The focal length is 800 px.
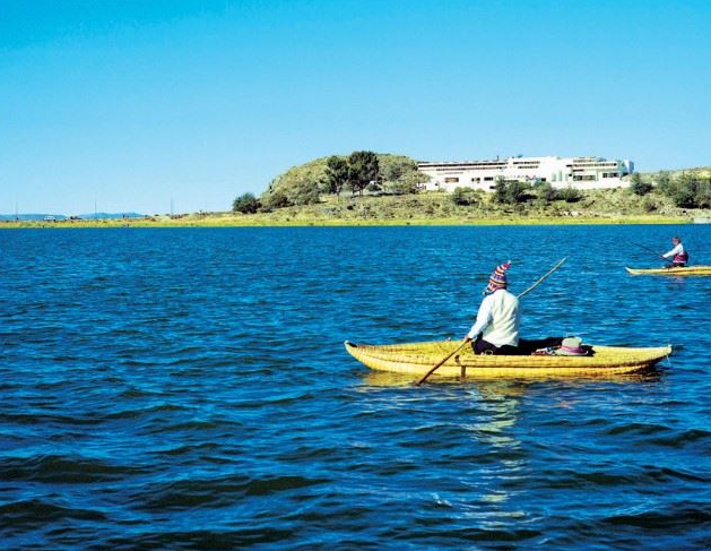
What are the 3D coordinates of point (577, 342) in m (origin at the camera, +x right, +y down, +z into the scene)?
(5.48, 1.65, 19.82)

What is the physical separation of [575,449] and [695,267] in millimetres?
39062

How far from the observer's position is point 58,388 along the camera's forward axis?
19.5m

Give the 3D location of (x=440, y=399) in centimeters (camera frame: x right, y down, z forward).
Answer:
(186, 271, 1764)

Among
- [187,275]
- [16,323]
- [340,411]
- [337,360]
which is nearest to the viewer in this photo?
[340,411]

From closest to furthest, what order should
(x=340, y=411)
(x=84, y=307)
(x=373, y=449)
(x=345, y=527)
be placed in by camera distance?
(x=345, y=527) → (x=373, y=449) → (x=340, y=411) → (x=84, y=307)

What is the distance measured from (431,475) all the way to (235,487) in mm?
2950

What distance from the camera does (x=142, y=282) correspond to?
52.2 m

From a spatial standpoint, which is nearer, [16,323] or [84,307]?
[16,323]

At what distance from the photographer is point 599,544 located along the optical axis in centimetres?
969

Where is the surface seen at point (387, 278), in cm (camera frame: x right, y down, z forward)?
(208, 21, 5258)

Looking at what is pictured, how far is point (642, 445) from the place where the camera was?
1393 cm

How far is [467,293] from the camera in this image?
42854 mm

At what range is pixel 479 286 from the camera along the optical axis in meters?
47.2

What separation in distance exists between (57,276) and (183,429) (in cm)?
4565

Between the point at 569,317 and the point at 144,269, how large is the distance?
135 ft

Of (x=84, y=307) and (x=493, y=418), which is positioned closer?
(x=493, y=418)

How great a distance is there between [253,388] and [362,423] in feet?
14.3

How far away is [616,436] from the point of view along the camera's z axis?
47.6 feet

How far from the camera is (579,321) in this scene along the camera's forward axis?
31145 millimetres

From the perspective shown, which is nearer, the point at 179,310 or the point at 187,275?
the point at 179,310

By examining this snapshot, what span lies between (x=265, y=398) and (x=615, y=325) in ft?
54.4

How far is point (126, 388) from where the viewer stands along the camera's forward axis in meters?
19.4
